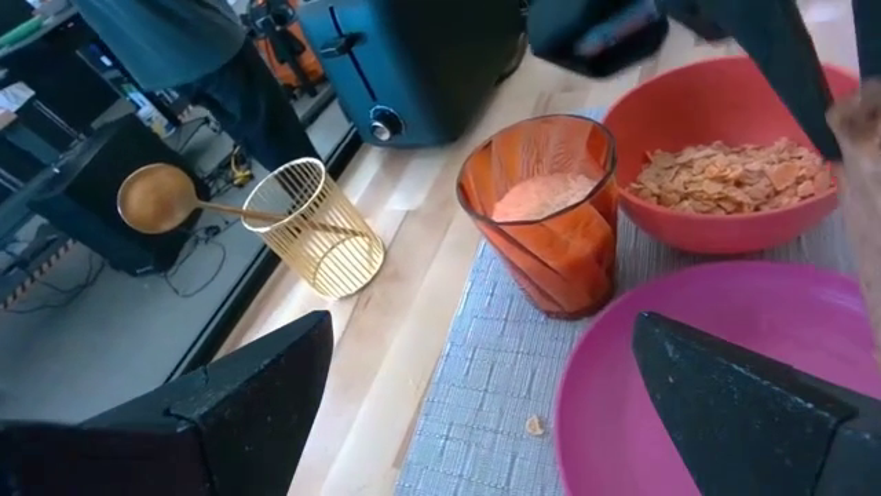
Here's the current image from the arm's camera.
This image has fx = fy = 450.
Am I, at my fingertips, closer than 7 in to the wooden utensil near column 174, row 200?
No
